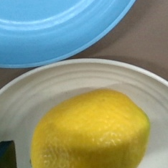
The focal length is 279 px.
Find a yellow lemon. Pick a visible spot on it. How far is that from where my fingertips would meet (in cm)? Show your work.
Where the fingertips would meet: at (98, 143), depth ≈ 16.4 cm
Yellow lemon: at (89, 141), depth ≈ 16.7 cm
Forward = object depth - fingertip depth = 16.7 - 16.4 = 0.3 cm
Right of the fingertips ≈ -0.6 cm
Down from the fingertips ≈ 0.0 cm
Straight-line distance = sqrt(forward^2 + right^2 + down^2) = sqrt(0.3^2 + (-0.6)^2 + 0.0^2) = 0.7 cm
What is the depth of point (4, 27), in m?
0.21
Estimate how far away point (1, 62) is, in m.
0.19
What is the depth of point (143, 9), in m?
0.21
